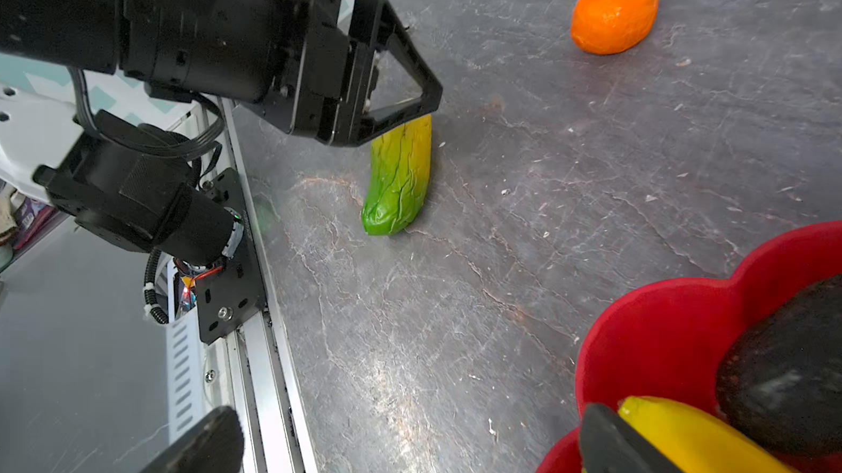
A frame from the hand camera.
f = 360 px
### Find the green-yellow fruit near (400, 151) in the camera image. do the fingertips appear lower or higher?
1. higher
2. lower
2

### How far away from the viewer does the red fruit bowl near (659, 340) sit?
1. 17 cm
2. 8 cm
1

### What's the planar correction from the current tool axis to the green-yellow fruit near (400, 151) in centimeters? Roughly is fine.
left 1 cm, up 1 cm

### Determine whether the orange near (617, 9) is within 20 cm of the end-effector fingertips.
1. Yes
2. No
2

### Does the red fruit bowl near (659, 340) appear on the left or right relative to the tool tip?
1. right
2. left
1

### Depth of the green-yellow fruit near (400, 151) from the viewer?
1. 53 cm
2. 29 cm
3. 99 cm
2

